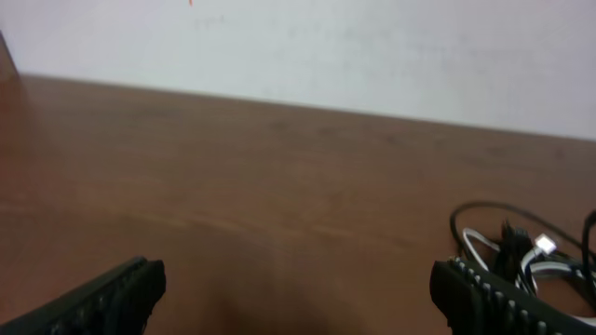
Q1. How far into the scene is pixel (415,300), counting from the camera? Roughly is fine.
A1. About 28 cm.

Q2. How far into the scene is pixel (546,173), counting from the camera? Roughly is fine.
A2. About 50 cm.

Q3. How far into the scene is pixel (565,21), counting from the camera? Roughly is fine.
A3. About 52 cm.

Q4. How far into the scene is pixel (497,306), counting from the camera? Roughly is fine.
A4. About 7 cm.

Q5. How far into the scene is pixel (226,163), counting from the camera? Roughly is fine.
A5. About 42 cm.

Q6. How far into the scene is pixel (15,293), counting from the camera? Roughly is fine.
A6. About 24 cm.

